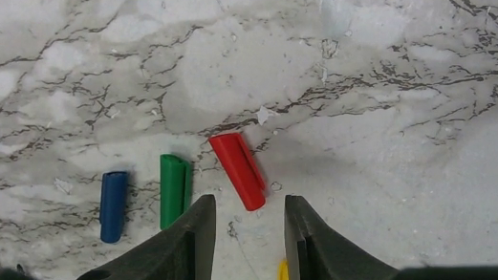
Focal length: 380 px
If the stubby blue plastic cap at (116, 180) and the red cap at (234, 156) traded places in a tray, with the stubby blue plastic cap at (116, 180) moving to where the red cap at (234, 156) is, which way in the image would the stubby blue plastic cap at (116, 180) move, left or right?
(A) left
(B) right
Answer:
(B)
To push the red cap at (234, 156) away from the stubby blue plastic cap at (116, 180), should I put my hand on the left or right side of the red cap at (234, 156), as seen from the camera?
(A) right
(B) left
Answer:
(B)
